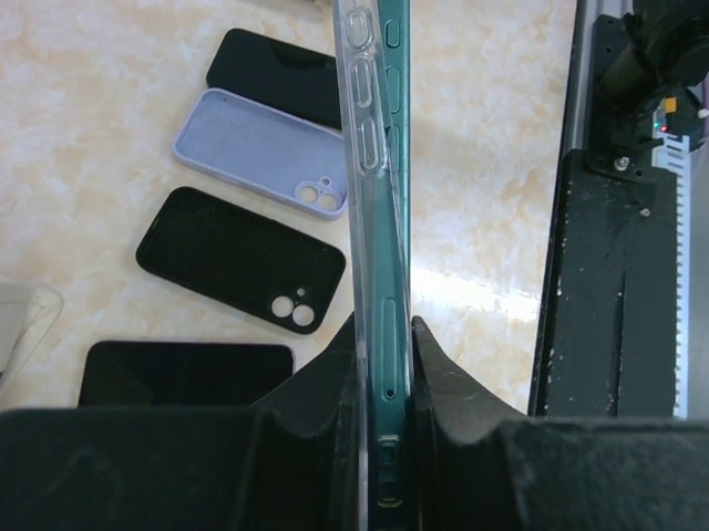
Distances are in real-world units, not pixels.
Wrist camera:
<question>Quick check: how far is the spot at [377, 456] from the spot at [285, 323]? A rough figure will do. Tell me briefly.</question>
<answer>292 mm</answer>
<question>Depth to the spot at [377, 456], please. A rough figure will do. Answer in a sentence.</question>
<answer>It's 88 mm away.</answer>
<question>which one closer to camera, the spot at [391, 384] or the spot at [38, 86]? Answer in a sentence.</question>
<answer>The spot at [391, 384] is closer to the camera.</answer>
<question>Can you tell how far the spot at [606, 294] is from the camera? A rough figure will do. Answer in a sentence.</question>
<answer>I'd say 414 mm.</answer>
<question>Work out how far the spot at [455, 397] is from the camera's viewpoint. A rough figure will do. Answer in a sentence.</question>
<answer>I'd say 83 mm.</answer>
<question>Let me know the depth of the spot at [202, 219]. A rough figure will do. Answer in a sentence.</question>
<answer>That's 392 mm.</answer>
<question>Please report the distance between the lens and the spot at [285, 323]. A rough figure will do. Answer in a sentence.</question>
<answer>The depth is 375 mm.</answer>
